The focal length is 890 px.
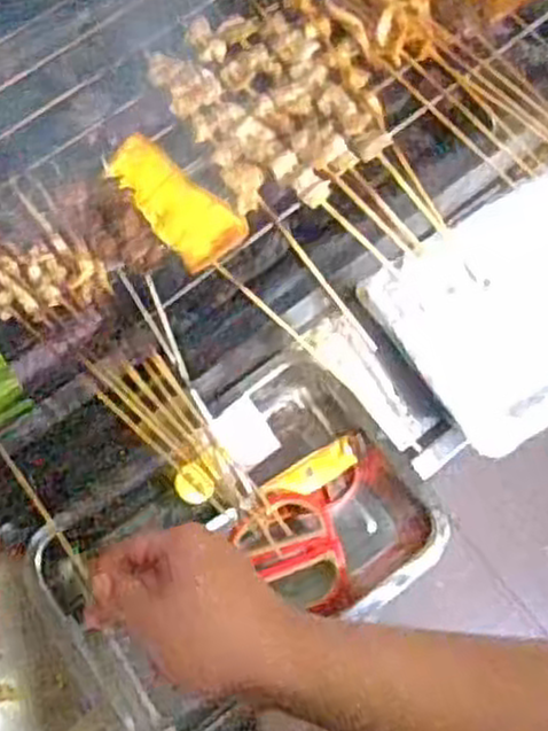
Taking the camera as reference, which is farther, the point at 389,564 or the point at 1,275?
the point at 389,564

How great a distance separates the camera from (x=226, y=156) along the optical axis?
65.6 cm

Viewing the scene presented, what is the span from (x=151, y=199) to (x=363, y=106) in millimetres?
181

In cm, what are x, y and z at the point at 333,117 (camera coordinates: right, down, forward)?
(4.7, -19.4, 67.5)

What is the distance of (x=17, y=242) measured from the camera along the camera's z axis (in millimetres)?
627

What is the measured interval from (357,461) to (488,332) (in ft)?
0.590

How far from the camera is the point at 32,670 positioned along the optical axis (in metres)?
0.807

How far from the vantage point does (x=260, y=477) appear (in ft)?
2.748

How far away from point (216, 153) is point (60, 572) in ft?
1.253

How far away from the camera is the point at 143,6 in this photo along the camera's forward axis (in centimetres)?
78.4

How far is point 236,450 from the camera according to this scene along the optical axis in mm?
830

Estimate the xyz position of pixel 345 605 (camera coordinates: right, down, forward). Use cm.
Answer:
(5.8, 19.4, 78.4)

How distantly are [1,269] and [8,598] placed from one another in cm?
31.4

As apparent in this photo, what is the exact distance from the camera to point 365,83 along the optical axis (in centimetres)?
67.7

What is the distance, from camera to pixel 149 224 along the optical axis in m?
0.636

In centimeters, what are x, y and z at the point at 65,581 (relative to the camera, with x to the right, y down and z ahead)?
(-17.6, 17.7, 77.8)

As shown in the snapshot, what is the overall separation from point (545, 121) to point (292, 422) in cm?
34.8

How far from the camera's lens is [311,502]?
79.8cm

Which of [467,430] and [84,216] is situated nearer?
[84,216]

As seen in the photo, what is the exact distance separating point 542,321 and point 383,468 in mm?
217
